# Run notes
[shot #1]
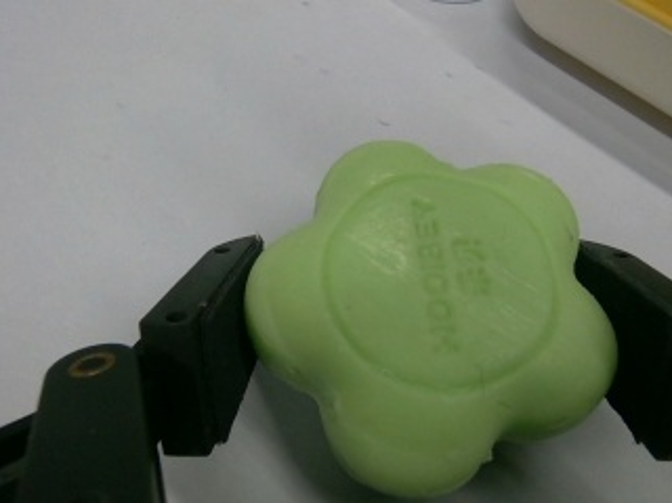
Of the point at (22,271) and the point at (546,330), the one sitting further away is the point at (22,271).
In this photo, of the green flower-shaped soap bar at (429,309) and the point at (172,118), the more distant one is the point at (172,118).
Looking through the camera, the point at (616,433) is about 9 cm away.
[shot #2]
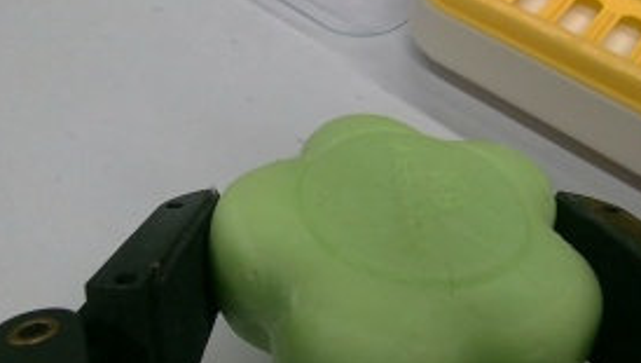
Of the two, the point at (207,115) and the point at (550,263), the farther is the point at (207,115).
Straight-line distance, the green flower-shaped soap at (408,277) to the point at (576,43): 10 cm.
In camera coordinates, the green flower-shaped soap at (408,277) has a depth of 7 cm.
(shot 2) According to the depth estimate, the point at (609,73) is 13 cm from the camera.
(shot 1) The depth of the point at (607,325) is 6 cm.
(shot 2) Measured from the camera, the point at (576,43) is 14 cm away.
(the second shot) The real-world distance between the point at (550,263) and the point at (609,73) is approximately 8 cm.
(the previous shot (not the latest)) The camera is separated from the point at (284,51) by 14 cm.
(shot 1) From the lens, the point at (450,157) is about 12 cm away.
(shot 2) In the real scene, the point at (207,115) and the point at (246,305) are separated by 10 cm, point to point.
